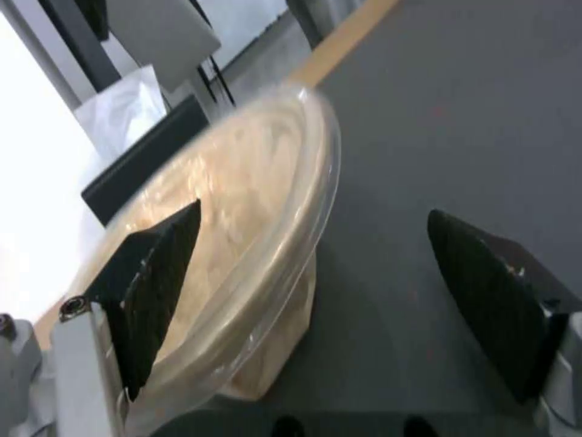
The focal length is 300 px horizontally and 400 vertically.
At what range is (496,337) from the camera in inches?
3.50

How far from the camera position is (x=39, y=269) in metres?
0.52

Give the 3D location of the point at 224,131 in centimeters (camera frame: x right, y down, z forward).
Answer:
(-5.1, -5.0, 22.5)

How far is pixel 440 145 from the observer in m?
0.21

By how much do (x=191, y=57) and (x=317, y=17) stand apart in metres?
0.83

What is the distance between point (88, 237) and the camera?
0.55 metres

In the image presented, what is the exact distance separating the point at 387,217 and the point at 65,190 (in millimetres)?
580

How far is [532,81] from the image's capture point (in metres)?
0.20

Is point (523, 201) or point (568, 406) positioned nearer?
point (568, 406)

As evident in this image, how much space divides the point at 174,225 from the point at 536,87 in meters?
0.23

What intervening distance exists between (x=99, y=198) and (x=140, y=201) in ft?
0.84

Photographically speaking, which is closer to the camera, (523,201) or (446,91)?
(523,201)

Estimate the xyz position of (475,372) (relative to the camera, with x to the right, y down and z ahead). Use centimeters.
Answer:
(6.9, 4.3, 11.0)

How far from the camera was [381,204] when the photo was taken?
0.670ft

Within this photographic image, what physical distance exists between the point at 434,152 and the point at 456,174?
30 millimetres

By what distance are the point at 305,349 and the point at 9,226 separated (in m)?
0.59

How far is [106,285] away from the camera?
80 mm

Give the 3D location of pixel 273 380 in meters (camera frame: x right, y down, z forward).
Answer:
(-0.009, 0.062, 0.151)

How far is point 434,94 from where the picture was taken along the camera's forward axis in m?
0.26

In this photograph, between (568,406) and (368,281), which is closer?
(568,406)

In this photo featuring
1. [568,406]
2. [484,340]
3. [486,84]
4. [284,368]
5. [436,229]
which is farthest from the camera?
[486,84]

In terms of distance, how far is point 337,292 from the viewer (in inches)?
6.90

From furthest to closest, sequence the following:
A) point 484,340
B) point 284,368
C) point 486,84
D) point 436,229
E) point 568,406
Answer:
point 486,84 > point 284,368 > point 436,229 > point 484,340 > point 568,406
